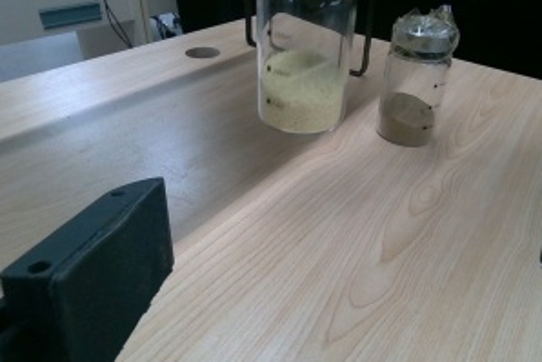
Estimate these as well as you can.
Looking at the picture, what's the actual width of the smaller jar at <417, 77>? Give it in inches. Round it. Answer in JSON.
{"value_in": 3}
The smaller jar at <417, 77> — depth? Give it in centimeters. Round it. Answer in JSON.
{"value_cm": 47}
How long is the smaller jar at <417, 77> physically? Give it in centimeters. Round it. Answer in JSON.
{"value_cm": 16}
